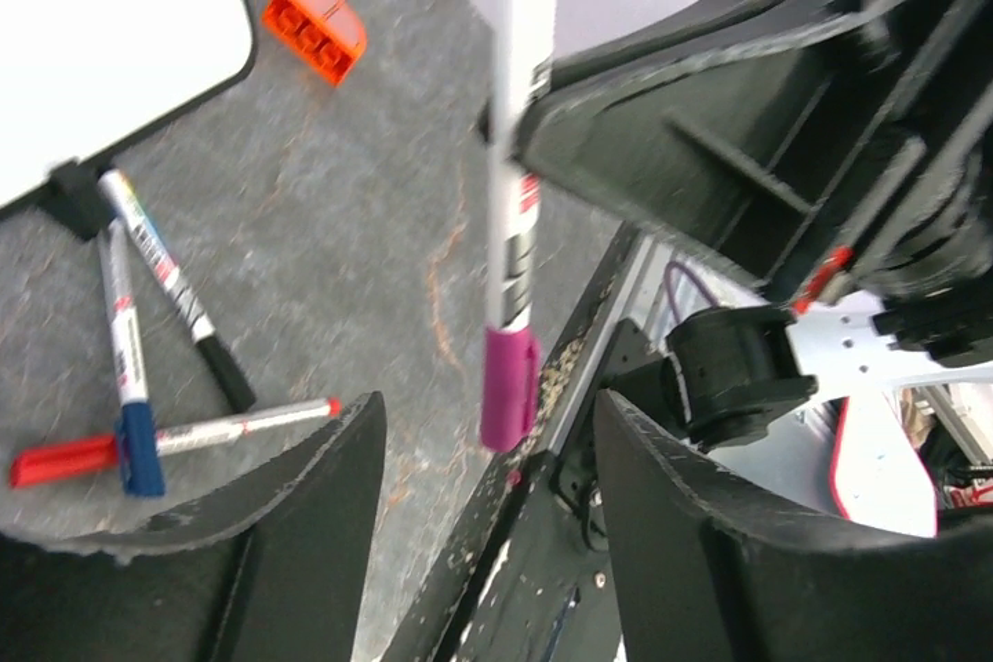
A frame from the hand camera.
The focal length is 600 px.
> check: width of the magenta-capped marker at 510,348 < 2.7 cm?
yes
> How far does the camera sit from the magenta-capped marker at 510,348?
The magenta-capped marker at 510,348 has a depth from the camera of 0.148 m.
